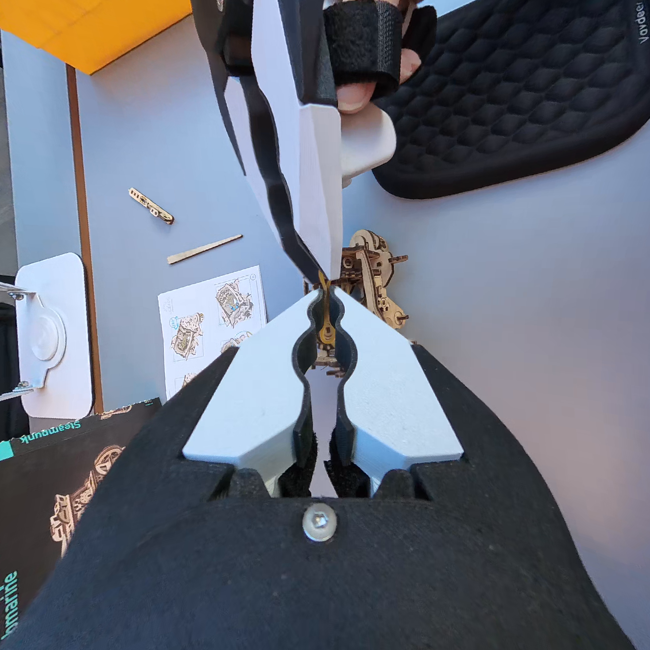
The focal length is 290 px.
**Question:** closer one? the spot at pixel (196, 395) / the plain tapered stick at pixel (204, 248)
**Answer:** the spot at pixel (196, 395)

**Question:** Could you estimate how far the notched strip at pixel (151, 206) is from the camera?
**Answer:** 0.336 meters

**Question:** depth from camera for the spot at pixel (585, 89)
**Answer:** 0.176 meters

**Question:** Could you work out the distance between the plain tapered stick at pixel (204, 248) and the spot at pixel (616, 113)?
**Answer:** 0.340 meters

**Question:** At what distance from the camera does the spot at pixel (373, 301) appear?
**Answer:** 0.183 meters

